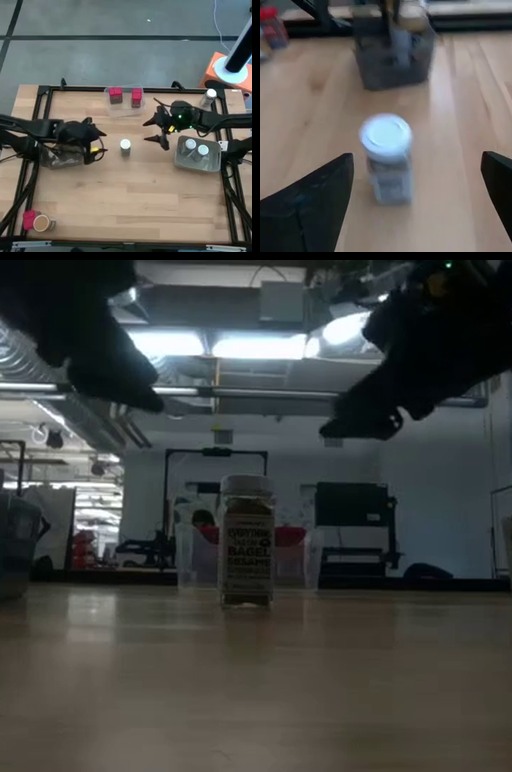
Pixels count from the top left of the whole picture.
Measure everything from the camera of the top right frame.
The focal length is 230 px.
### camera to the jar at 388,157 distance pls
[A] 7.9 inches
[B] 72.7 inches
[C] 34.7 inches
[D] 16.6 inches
[A] 7.9 inches

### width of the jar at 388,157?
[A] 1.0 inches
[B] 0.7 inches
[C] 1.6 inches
[C] 1.6 inches

